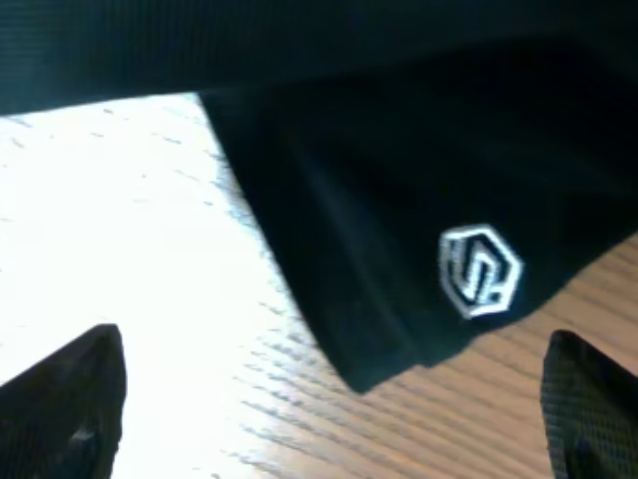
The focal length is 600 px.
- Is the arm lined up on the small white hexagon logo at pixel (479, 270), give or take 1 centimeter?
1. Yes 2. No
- 2.
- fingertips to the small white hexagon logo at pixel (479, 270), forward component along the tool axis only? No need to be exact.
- 2 centimeters.
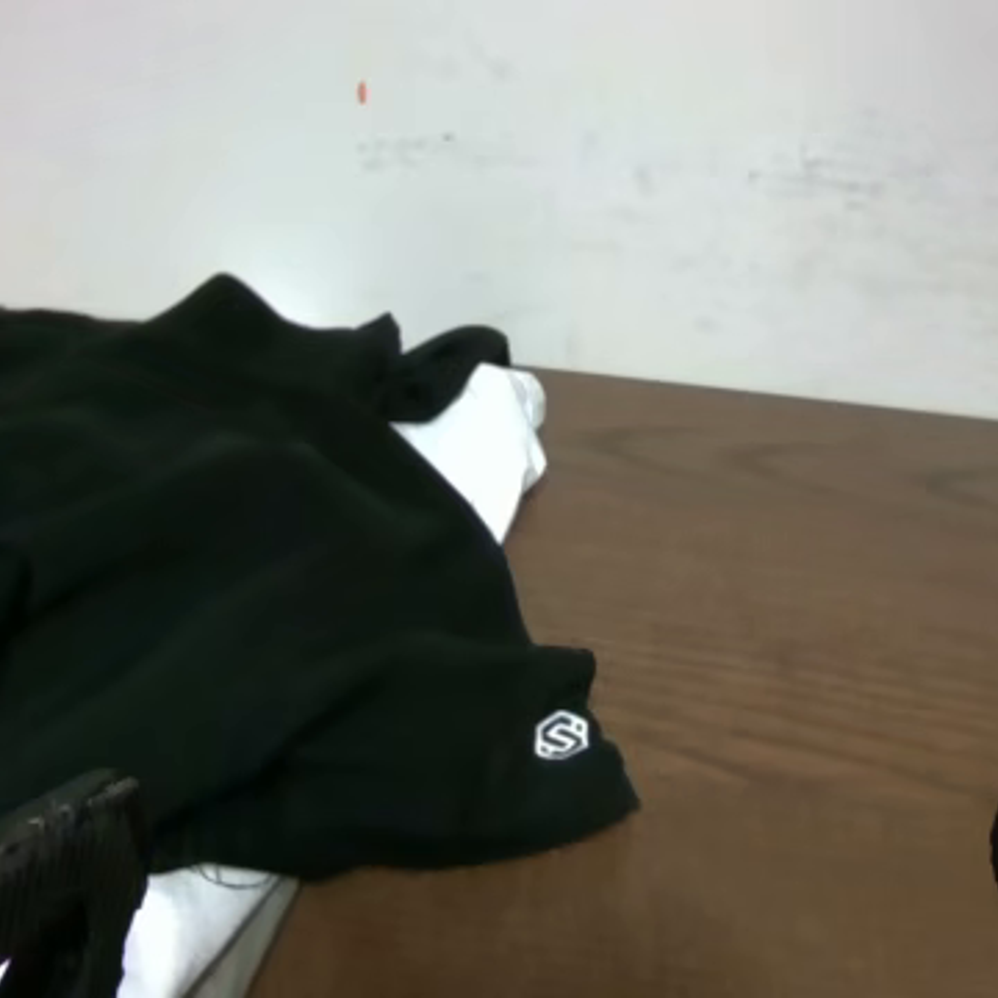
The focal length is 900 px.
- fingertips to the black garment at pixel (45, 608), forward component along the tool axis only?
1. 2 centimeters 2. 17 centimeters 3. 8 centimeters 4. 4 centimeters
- 2.
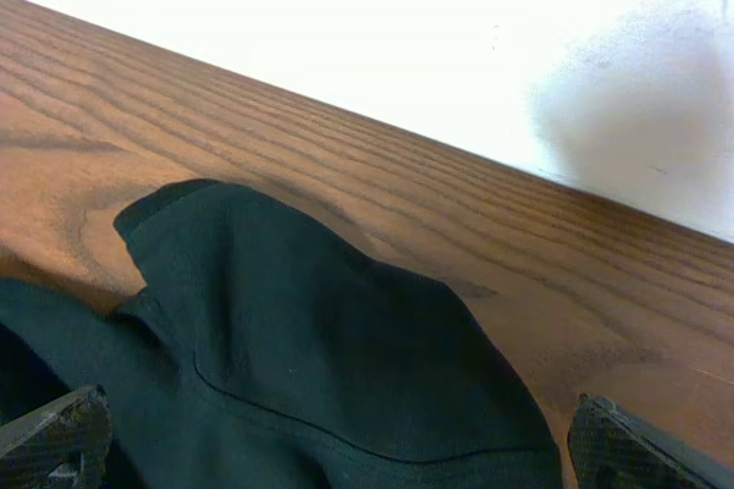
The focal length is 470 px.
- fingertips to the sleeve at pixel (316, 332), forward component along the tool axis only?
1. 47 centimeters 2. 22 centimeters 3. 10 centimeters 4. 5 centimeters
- 3.
